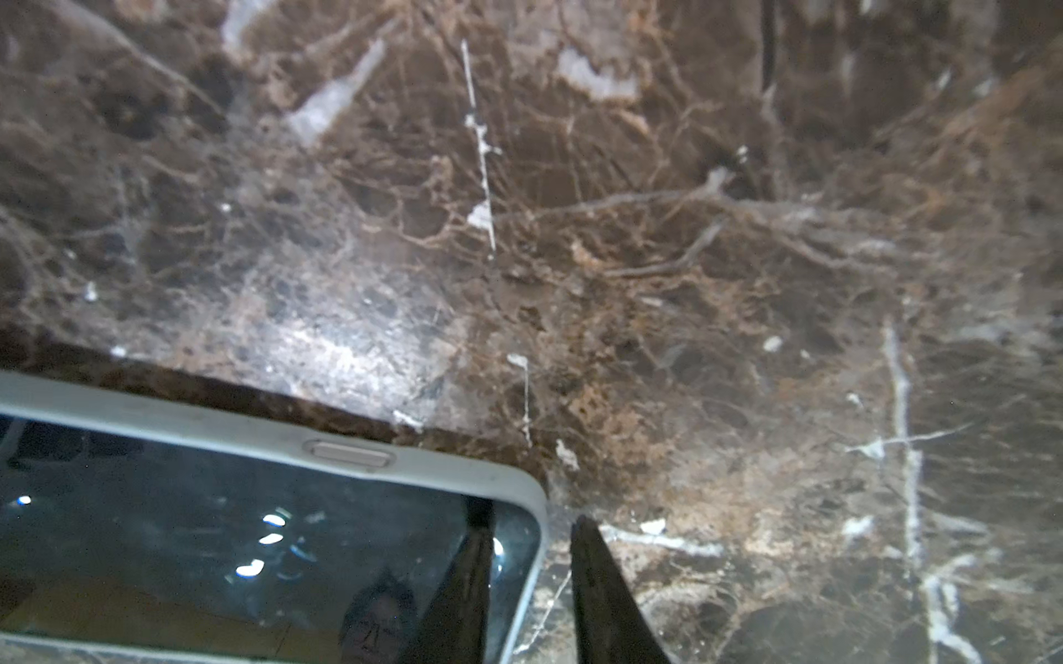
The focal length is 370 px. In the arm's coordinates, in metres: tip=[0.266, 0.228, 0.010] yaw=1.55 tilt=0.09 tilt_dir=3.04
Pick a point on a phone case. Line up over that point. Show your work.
Phone case: at (229, 423)
Going straight down, the gripper lands at: (527, 533)
Offset right in the image ≈ -0.071 m
Offset up in the image ≈ 0.030 m
Image right, in the arm's axes = (cos(yaw), sin(yaw)) = (cos(1.55), sin(1.55)) = (0.021, 1.000)
Image up, in the arm's axes = (-sin(yaw), cos(yaw)) = (-1.000, 0.021)
Move = offset right × image right + offset up × image up = -0.071 × (0.021, 1.000) + 0.030 × (-1.000, 0.021) = (-0.031, -0.070) m
New position = tip + move = (0.266, 0.228) + (-0.031, -0.070) = (0.235, 0.158) m
Distance to move = √((-0.031)² + (-0.070)²) = 0.077 m
Lined up before the move (within 0.02 m)? 0.077 ≥ 0.02, so no
